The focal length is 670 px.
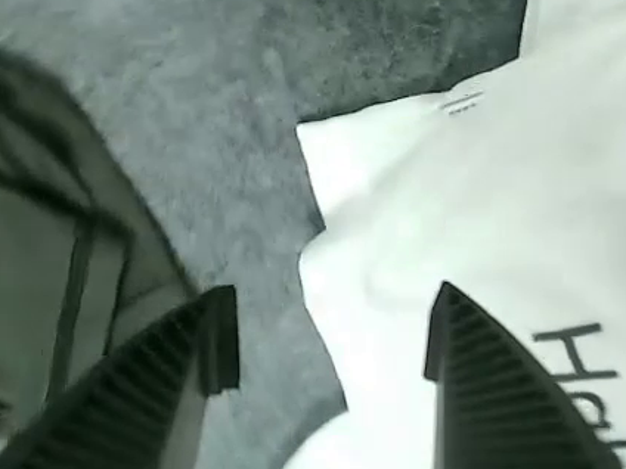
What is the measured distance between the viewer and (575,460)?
87 mm

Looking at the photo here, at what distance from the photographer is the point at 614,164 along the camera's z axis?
211 mm

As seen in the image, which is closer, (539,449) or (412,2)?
(539,449)

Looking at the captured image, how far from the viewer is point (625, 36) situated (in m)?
0.203

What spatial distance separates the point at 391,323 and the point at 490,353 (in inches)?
4.63

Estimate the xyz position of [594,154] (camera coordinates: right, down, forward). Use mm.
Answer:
(87, -25, 211)

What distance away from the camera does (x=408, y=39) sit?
0.208 m

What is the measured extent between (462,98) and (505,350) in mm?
119

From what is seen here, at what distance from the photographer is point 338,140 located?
0.708 ft

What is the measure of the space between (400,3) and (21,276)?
0.149 m

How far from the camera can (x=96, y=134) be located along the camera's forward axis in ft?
0.724

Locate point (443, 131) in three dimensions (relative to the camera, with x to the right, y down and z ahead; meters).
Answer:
(0.042, -0.033, 0.213)

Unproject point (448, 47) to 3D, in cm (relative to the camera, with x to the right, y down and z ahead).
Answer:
(4.2, -5.8, 20.8)

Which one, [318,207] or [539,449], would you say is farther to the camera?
[318,207]

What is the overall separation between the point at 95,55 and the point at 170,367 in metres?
0.144

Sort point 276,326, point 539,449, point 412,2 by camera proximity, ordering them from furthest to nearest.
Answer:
point 276,326 > point 412,2 > point 539,449

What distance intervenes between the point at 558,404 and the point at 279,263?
0.458 feet

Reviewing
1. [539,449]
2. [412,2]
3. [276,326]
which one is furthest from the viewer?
[276,326]

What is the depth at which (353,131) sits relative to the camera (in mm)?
215

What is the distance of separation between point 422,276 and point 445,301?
97 millimetres

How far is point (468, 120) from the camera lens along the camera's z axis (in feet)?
0.696

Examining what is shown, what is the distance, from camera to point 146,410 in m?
0.097
